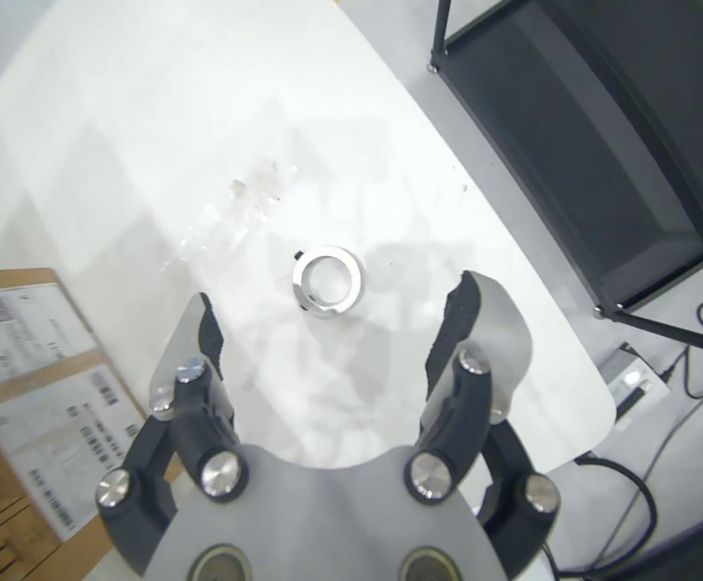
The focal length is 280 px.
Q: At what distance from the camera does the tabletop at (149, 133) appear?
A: 210 mm
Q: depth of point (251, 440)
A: 235 mm
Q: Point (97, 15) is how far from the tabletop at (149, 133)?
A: 132 mm
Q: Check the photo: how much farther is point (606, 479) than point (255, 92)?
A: 558 mm
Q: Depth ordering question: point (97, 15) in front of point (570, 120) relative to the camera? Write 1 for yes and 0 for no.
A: 1
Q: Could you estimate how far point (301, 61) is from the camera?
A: 188 mm
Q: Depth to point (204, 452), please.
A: 63 mm
